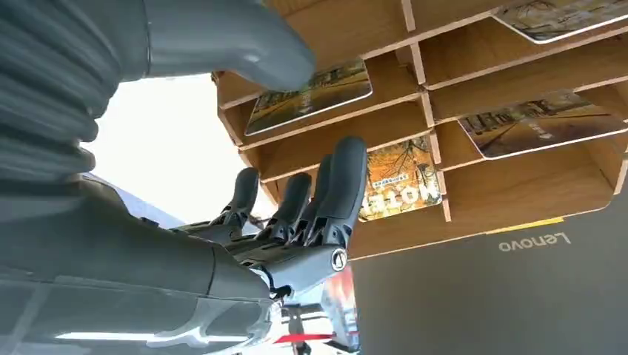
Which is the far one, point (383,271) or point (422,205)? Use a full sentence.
Depth comparison of point (383,271) and point (422,205): the farther is point (383,271).
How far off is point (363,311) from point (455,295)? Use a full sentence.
The direct distance between point (455,295) and point (363,311) works out to 8.6 cm.
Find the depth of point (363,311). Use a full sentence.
Point (363,311) has a depth from the camera of 30.7 cm.
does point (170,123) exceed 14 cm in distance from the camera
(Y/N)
Y
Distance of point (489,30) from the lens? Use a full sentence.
Point (489,30) appears at a camera distance of 15.8 cm.
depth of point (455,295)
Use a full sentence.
Seen from the camera, point (455,295) lies at a depth of 29.3 cm.
